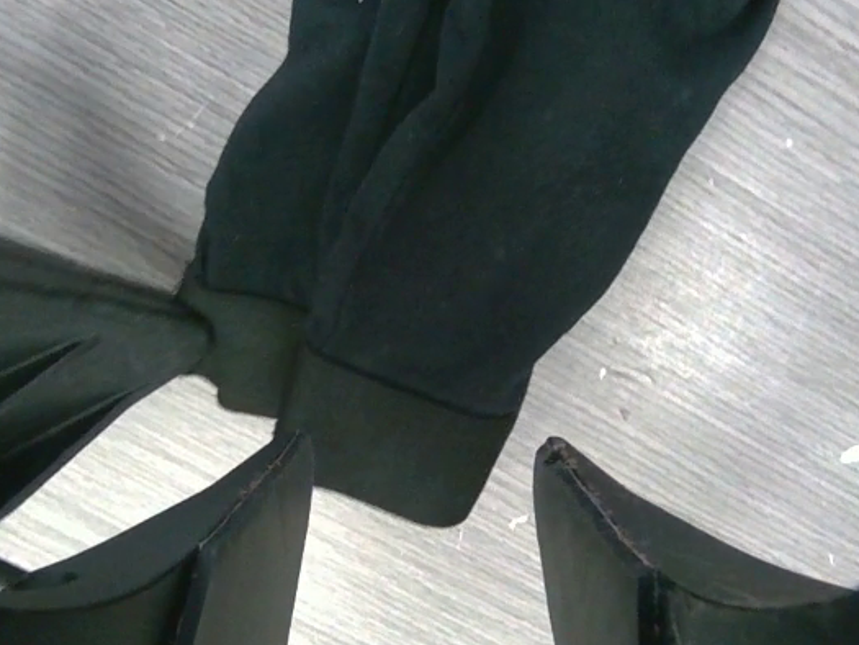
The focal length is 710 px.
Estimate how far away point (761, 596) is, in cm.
6.6
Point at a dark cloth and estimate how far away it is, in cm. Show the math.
Location: (481, 110)
Endpoints: (286, 60), (621, 268)
Span in the image = √((621 - 286)² + (268 - 60)²) = 394 px
True span ≈ 10.1 cm
Depth = focal length × true span / span in the image = 710 × 10.1 / 394 = 18.2 cm
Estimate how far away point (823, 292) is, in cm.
19.6
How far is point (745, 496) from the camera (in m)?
0.221
